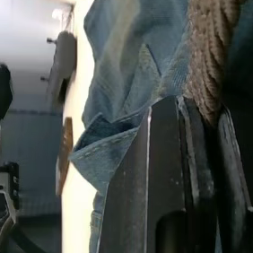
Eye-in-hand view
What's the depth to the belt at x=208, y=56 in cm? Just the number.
7.3
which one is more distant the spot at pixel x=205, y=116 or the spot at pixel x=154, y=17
spot at pixel x=154, y=17
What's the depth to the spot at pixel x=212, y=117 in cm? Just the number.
7.3
